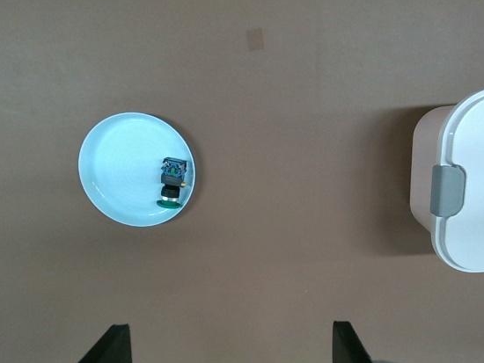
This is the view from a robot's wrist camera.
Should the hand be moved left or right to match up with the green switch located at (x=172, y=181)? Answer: Left.
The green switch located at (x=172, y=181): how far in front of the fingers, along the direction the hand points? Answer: 0.377 m.
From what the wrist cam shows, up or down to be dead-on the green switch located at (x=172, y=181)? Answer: Up.
